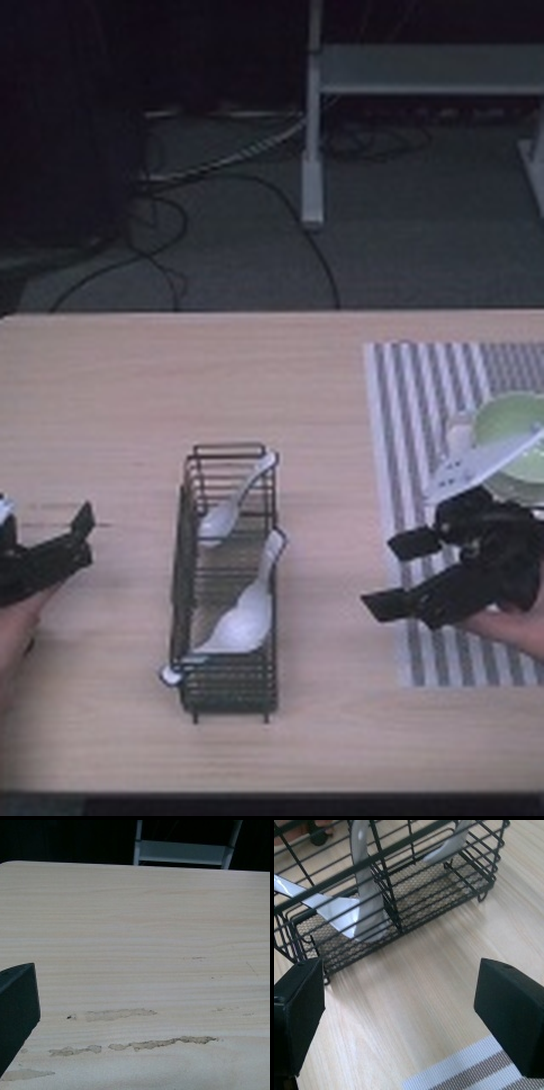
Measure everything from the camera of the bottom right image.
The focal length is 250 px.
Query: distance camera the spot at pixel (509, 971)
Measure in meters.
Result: 0.092 m or so.
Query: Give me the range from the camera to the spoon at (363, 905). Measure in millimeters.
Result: Roughly 183 mm from the viewpoint.
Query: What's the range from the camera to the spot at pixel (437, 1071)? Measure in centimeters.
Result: It's 20.9 cm away.
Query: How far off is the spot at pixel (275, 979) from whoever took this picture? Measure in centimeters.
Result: Somewhere near 26.4 cm.
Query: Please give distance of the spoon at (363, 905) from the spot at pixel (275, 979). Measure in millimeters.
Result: About 159 mm apart.
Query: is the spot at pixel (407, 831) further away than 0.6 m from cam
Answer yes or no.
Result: no
